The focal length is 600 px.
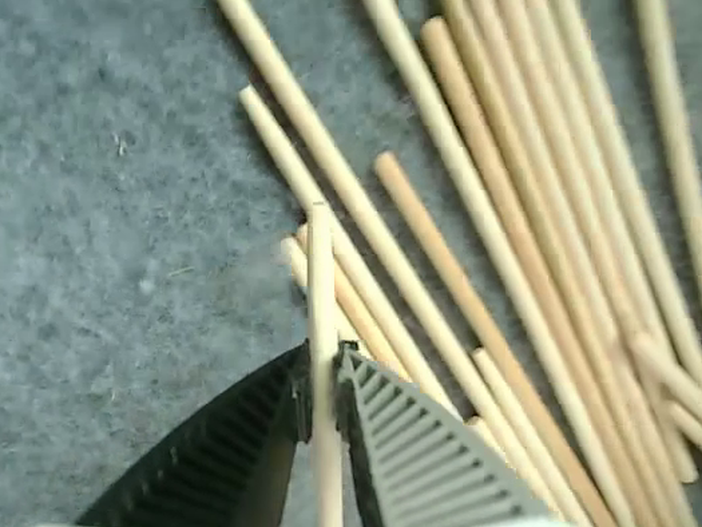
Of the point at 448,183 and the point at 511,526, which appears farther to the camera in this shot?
the point at 448,183

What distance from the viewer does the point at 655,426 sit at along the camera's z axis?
0.19 m

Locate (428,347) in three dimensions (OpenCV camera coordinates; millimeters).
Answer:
(22, 24, 172)

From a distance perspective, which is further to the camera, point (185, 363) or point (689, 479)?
point (689, 479)

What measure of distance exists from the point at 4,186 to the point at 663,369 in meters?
0.18

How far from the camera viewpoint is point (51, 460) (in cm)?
16.7

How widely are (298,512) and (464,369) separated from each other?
0.07 meters

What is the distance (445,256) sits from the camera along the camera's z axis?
0.16m

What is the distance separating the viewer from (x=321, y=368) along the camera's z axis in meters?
0.13

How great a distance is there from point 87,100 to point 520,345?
132 mm

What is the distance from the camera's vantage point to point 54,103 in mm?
144

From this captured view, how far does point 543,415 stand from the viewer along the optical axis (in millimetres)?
178

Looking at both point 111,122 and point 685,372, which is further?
point 685,372

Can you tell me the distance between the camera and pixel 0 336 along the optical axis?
157mm

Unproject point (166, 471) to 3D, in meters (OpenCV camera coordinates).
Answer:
(-0.028, 0.032, 0.092)

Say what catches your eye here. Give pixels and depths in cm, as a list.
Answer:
- grey desk [55, 222]: 15.1 cm

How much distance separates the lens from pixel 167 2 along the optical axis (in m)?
0.14

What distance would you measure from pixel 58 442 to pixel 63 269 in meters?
0.05
